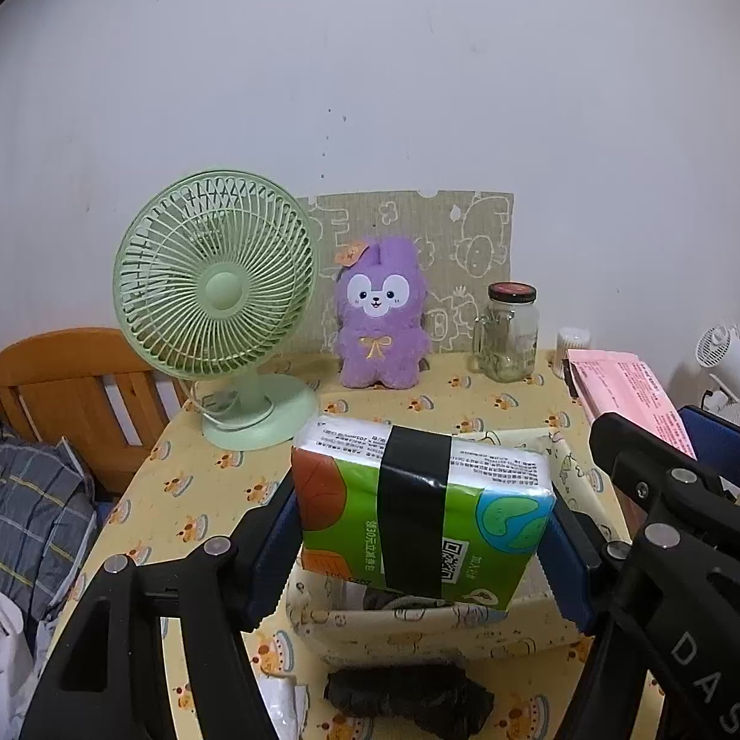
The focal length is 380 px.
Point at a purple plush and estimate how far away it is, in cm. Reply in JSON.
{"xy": [382, 341], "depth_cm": 52.7}
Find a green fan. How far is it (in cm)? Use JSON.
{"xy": [214, 264], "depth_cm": 29.7}
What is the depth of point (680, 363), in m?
0.724
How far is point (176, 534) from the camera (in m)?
0.301
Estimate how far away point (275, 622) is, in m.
0.233
